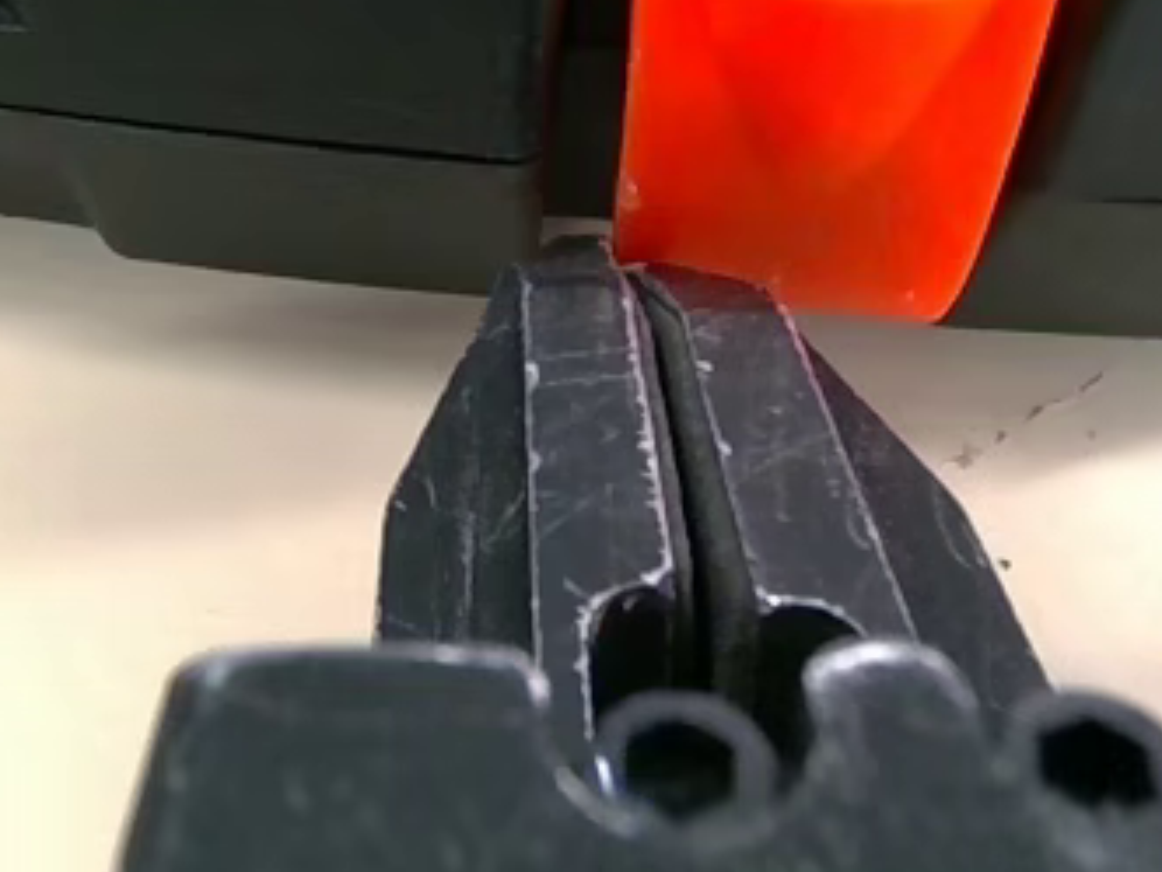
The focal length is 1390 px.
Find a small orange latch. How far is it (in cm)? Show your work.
Position in the image: (827, 92)
Edges: (633, 75), (1027, 104)
Size in the image = sqrt((1027 - 633)**2 + (104 - 75)**2) = 395 px
Physical size ~ 2.6 cm
Distance = focal length * physical size / size in the image = 1390 * 2.6 / 395 = 9.1 cm
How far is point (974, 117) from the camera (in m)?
0.09
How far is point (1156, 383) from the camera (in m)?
0.13
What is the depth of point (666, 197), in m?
0.10
